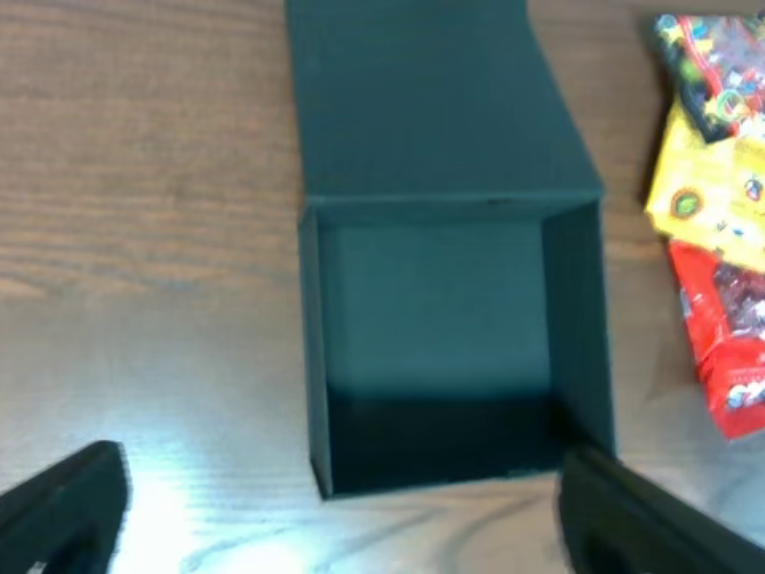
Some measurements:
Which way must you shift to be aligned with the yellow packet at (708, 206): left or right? right
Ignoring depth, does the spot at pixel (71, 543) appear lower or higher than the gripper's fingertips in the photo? lower
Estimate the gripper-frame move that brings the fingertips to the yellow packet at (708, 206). right by 29.6 cm, down by 5.1 cm and forward by 32.7 cm
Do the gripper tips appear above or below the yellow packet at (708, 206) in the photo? below
